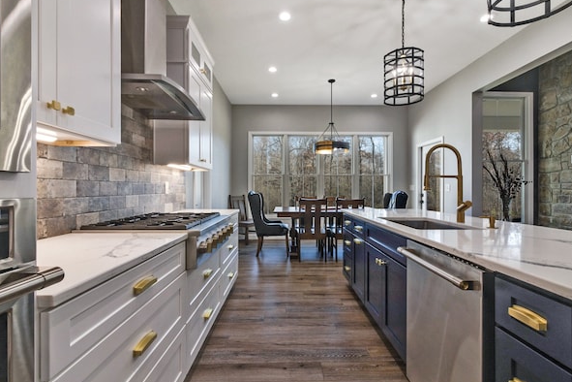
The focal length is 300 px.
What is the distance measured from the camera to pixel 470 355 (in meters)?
1.10

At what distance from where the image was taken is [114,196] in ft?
7.03

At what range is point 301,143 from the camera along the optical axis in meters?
6.92

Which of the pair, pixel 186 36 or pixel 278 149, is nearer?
pixel 186 36

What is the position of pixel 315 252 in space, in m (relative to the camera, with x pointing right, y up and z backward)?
(0.53, -1.10, -5.36)

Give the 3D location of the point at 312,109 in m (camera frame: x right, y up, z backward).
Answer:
(0.60, 1.87, -6.85)

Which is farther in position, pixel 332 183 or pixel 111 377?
pixel 332 183

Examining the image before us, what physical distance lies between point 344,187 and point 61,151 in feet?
19.4

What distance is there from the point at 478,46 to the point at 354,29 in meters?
1.83

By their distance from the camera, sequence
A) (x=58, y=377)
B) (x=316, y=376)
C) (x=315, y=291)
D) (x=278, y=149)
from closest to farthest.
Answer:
(x=58, y=377)
(x=316, y=376)
(x=315, y=291)
(x=278, y=149)

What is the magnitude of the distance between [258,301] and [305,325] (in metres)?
0.68

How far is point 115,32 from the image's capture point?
1540mm

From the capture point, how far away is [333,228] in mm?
5043

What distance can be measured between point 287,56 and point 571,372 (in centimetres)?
444

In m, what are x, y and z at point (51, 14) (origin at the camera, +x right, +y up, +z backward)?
(-0.85, 0.64, -1.11)

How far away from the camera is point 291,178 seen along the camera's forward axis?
6938mm

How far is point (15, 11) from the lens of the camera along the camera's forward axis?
1.96 feet

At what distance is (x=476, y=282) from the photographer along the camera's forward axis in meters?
1.06

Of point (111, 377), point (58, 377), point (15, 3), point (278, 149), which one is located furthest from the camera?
point (278, 149)

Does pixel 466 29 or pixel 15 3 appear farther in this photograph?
pixel 466 29

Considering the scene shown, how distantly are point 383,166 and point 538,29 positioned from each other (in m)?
3.91

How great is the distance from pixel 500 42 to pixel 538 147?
6.25 ft

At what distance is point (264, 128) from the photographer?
22.4 feet
